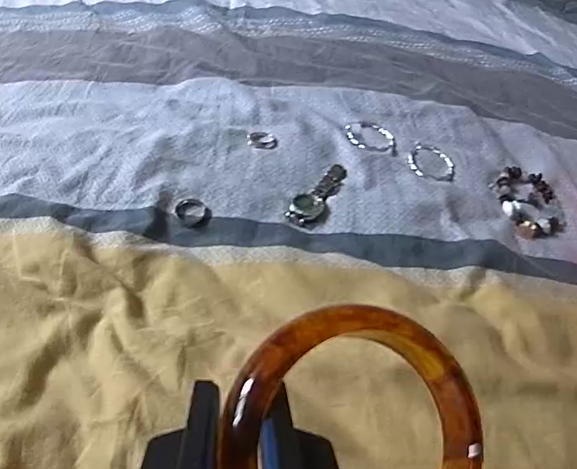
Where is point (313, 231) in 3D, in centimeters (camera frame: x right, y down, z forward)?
(1.6, -0.2, 31.6)

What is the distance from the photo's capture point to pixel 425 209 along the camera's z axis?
33.3 cm

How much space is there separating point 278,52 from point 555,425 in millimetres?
443

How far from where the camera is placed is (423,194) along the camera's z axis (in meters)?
0.34

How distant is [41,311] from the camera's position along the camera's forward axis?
0.808ft

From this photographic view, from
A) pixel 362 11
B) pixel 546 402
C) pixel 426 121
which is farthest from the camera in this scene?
pixel 362 11

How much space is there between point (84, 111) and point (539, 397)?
41.0cm

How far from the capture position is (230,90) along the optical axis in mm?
415

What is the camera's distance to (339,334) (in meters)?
0.12

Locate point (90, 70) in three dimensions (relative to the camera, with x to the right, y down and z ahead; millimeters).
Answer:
(-202, -175, 453)

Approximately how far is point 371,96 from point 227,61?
15.4cm

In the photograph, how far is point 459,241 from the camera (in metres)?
0.32

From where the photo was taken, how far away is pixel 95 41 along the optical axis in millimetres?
512

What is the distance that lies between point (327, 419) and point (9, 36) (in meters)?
0.61

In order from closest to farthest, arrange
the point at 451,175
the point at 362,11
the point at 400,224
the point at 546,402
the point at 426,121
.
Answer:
the point at 546,402 → the point at 400,224 → the point at 451,175 → the point at 426,121 → the point at 362,11

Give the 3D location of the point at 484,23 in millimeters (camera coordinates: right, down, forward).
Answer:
(333, -354, 704)

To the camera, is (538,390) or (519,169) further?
(519,169)

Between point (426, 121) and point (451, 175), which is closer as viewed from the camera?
point (451, 175)

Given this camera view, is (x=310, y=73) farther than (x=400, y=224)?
Yes

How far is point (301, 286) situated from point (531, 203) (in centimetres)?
21.9

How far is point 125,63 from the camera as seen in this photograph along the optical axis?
1.539ft

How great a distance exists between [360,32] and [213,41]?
7.55 inches

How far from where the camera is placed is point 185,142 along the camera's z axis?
0.36 metres
